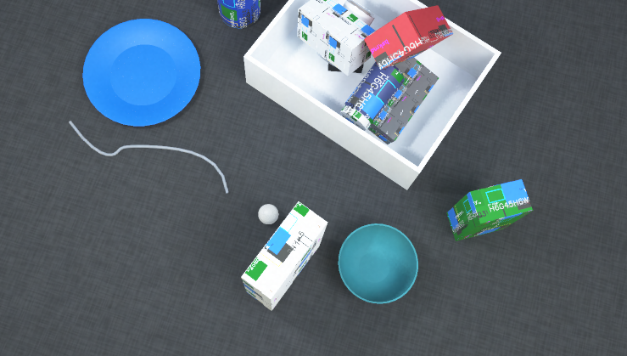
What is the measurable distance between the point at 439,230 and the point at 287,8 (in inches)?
20.92

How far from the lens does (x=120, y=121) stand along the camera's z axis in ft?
4.366

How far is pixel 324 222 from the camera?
1.091 metres

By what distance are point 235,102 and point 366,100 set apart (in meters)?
0.289

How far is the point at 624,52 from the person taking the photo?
145.9 cm

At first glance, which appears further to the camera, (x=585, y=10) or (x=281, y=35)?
(x=585, y=10)

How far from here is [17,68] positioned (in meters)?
1.372

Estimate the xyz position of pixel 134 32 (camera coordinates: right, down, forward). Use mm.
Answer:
(-376, -305, 1395)

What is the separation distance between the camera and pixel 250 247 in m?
1.296

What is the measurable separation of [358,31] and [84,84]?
1.857ft

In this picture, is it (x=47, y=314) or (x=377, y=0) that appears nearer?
(x=47, y=314)

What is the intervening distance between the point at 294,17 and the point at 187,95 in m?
0.276

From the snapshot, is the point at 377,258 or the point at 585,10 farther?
the point at 585,10

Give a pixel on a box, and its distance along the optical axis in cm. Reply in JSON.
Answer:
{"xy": [489, 210], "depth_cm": 117.2}

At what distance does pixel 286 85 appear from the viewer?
1.267 metres

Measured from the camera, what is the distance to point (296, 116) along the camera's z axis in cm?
137.6

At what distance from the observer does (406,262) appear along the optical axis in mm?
1279

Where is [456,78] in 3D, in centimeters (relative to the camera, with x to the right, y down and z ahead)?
(30.0, -20.9, 141.7)
